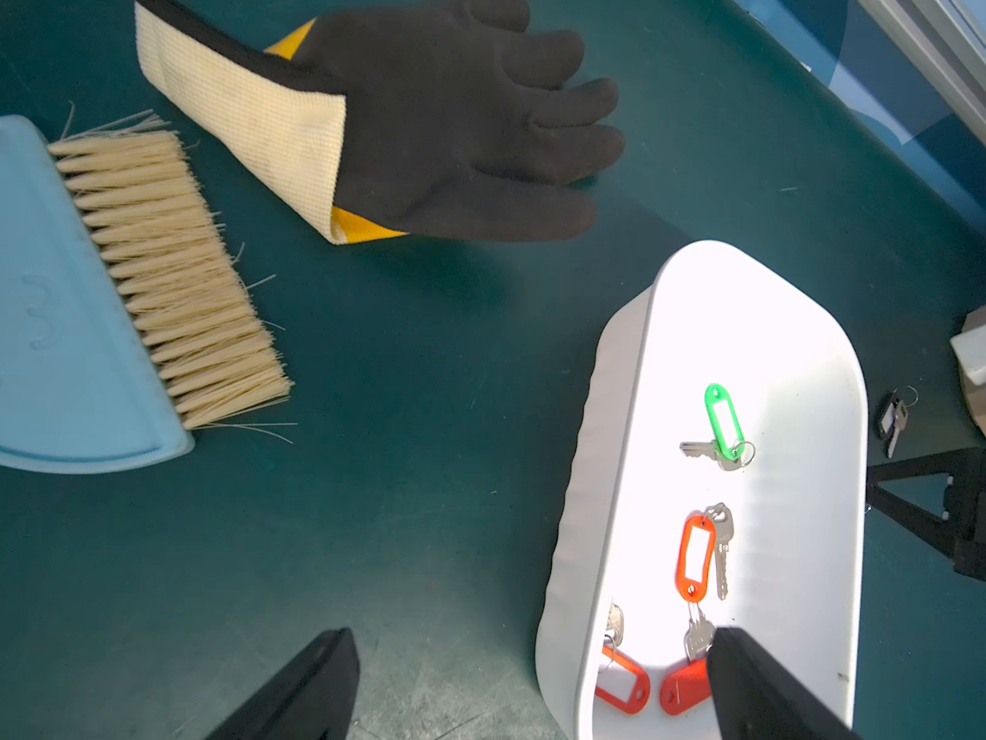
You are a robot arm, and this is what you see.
Lining the jaws up with the cream cuff at pixel x=257, y=125 requires a translation of 105 mm left and 102 mm up.
In the camera picture, the jaws need to travel toward the brush at pixel x=166, y=276 by going up.
The axial distance from the jaws to the cream cuff at pixel x=257, y=125 is 122 mm.
Aligning the TCP with the brush at pixel x=166, y=276 requires a shift to the left.
